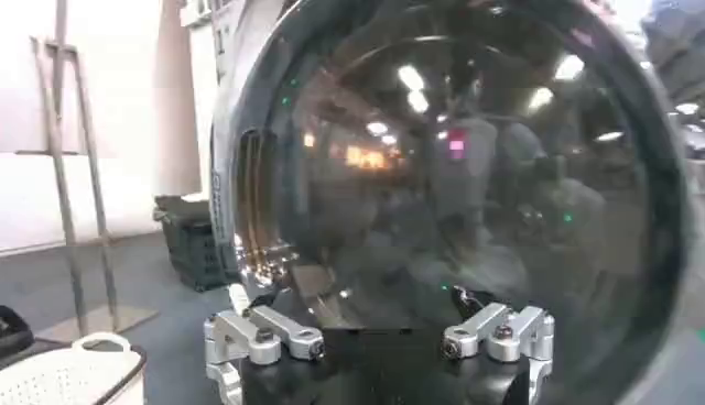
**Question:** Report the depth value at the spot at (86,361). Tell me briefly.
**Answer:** The distance from the camera to the spot at (86,361) is 77 cm.

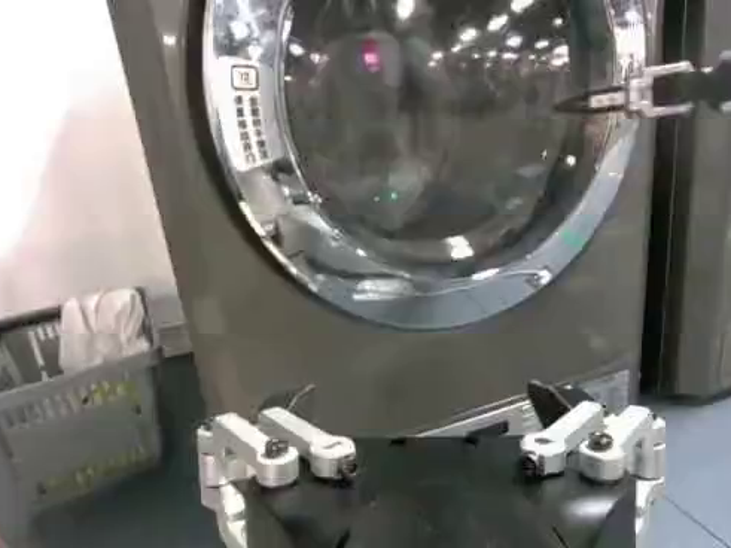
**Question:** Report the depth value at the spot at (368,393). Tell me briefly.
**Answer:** The distance from the camera to the spot at (368,393) is 63 cm.

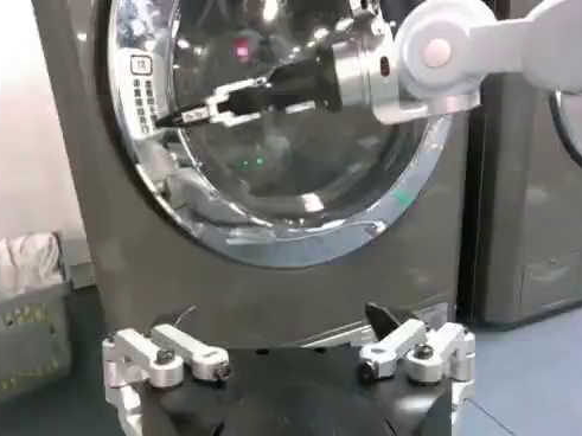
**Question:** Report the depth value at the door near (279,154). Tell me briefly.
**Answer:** The distance from the camera to the door near (279,154) is 59 cm.

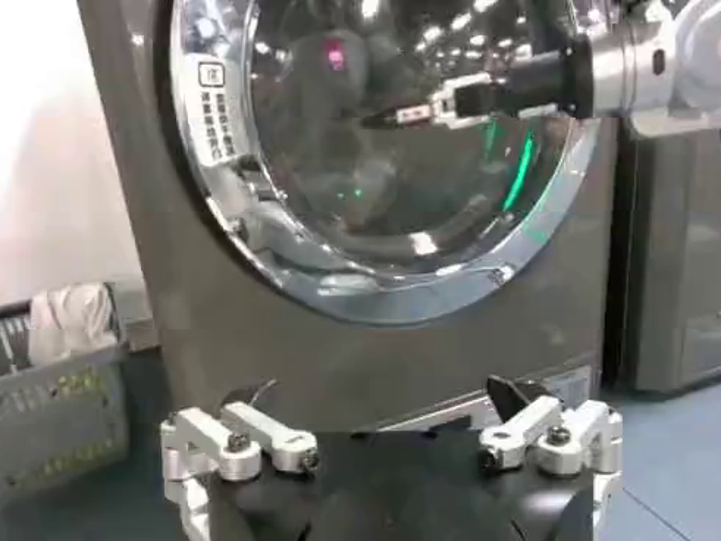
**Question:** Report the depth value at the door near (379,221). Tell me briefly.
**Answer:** The distance from the camera to the door near (379,221) is 60 cm.

